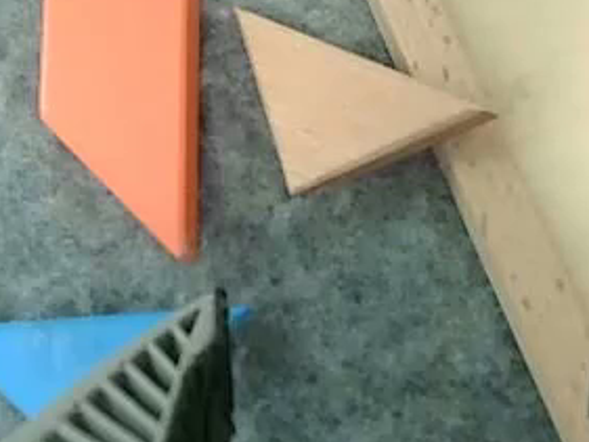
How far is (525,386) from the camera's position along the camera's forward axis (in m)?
0.140

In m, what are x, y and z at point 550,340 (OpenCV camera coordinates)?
(0.036, 0.017, 0.135)

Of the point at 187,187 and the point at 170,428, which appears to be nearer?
the point at 170,428

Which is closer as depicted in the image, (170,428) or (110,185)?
(170,428)

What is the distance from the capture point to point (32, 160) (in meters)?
0.144

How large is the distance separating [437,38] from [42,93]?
0.061 meters

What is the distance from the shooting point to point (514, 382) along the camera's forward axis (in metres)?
0.140

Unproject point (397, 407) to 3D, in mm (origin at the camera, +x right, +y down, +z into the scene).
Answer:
(15, 26, 137)

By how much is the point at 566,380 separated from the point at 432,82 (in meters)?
0.047

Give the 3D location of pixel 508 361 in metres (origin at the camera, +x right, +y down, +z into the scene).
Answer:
(0.031, 0.020, 0.140)

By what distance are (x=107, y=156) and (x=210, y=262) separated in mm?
22

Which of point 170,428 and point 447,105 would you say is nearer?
point 170,428

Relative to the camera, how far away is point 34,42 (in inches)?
5.83

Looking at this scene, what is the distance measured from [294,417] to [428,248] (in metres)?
0.031

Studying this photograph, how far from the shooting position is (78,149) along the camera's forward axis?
0.472ft

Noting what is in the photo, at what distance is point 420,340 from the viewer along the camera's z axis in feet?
0.455

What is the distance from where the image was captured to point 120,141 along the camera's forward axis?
142 millimetres

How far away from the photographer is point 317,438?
0.137 m

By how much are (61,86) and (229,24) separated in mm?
28

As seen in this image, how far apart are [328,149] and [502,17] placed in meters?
0.036

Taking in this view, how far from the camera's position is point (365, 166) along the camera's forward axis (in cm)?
13.7
